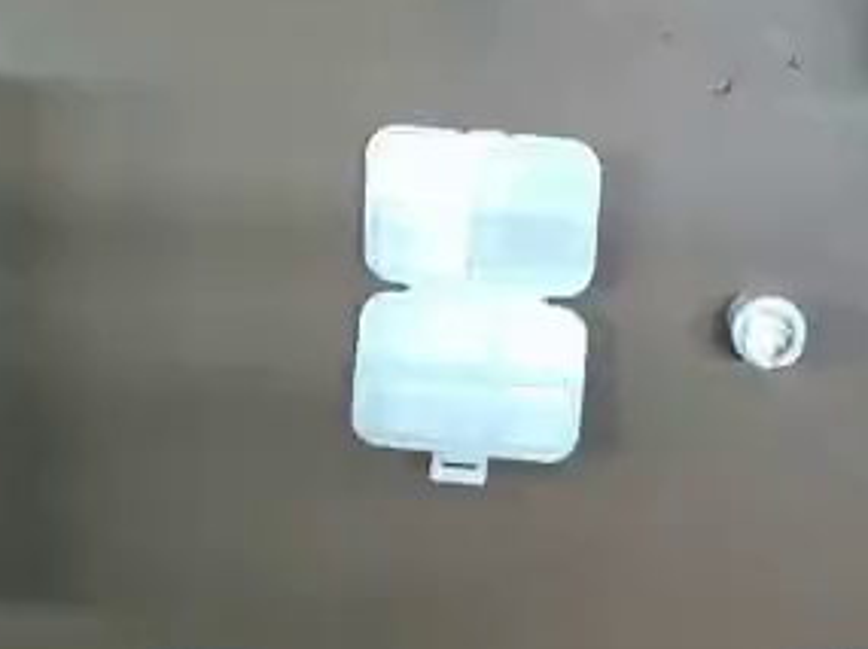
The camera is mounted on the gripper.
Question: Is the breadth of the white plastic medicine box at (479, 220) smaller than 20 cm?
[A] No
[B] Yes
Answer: B

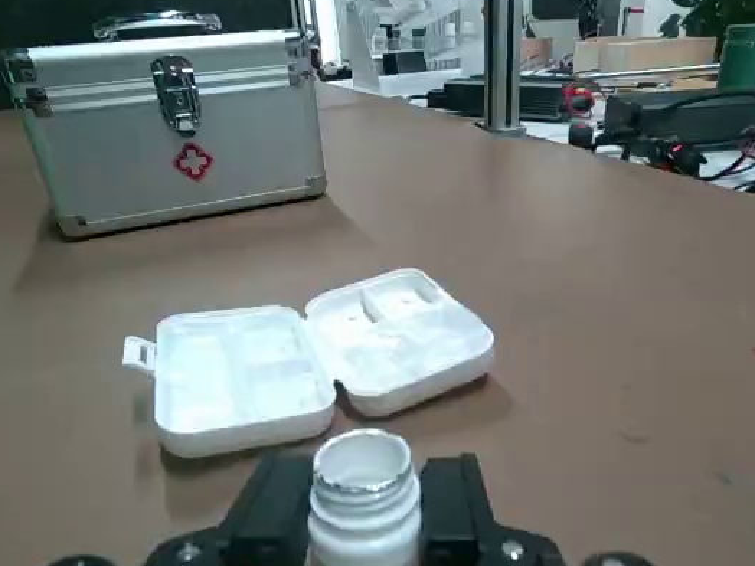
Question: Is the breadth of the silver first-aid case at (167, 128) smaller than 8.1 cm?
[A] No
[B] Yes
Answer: A

